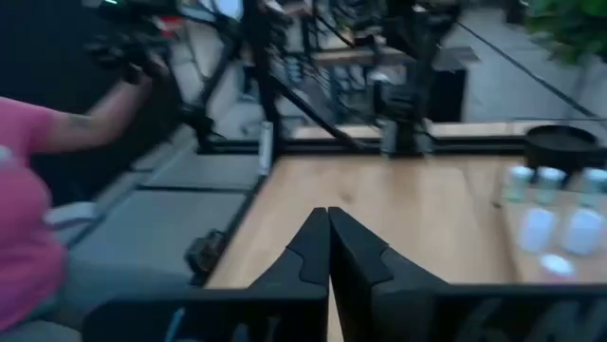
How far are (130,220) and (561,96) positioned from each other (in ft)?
9.368

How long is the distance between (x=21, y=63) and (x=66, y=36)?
0.307 meters

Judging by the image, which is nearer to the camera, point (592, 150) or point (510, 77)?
point (592, 150)

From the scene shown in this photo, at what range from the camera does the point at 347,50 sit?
1.606 metres

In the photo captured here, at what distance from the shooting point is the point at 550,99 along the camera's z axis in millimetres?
2107

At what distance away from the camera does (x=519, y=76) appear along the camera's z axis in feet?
8.212

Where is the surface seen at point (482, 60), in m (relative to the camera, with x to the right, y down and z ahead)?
(1.698, -1.043, 2.929)

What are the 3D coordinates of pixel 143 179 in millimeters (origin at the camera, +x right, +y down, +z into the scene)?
(-1108, 65, 2115)

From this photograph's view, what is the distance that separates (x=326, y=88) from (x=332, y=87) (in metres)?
0.031

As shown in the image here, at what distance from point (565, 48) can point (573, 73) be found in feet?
8.380

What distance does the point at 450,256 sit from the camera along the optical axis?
512 millimetres

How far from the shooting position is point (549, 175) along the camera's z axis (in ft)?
1.653

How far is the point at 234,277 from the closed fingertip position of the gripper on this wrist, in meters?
0.470

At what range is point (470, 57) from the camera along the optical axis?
2.736 metres

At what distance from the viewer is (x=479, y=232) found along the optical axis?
54.7cm

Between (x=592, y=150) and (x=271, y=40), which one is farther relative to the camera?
(x=271, y=40)

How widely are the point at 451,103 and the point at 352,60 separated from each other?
69.3 centimetres

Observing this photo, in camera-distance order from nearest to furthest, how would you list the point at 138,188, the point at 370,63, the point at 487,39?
the point at 370,63
the point at 138,188
the point at 487,39

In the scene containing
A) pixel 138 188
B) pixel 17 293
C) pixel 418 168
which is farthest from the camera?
pixel 138 188

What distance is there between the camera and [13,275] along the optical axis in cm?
52.6

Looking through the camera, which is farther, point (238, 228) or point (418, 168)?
point (418, 168)

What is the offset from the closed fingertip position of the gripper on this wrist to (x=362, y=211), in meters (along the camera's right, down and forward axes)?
(0.108, 0.067, 0.522)

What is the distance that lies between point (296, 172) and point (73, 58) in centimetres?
177.7

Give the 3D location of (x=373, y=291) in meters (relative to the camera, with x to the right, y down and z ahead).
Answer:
(0.014, 0.024, 0.062)

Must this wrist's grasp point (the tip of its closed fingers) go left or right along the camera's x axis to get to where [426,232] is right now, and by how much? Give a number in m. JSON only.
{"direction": "right", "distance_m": 0.211}

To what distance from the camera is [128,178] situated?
2157 millimetres

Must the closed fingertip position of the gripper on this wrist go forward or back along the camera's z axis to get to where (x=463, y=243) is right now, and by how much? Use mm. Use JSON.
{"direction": "forward", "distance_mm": 422}
